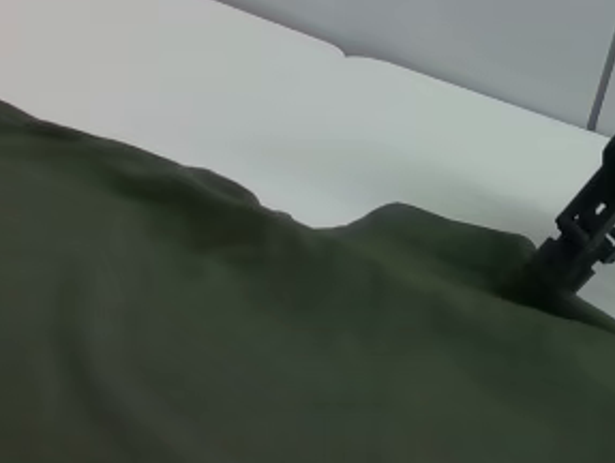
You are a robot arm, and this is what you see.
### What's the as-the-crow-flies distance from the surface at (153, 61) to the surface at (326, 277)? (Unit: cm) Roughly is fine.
29 cm.

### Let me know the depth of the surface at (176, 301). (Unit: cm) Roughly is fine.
54 cm.

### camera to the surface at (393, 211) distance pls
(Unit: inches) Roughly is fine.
26 in.

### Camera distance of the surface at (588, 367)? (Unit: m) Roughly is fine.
0.55 m.

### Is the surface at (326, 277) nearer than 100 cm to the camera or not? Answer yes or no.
Yes.

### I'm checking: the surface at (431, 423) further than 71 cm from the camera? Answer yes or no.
No.

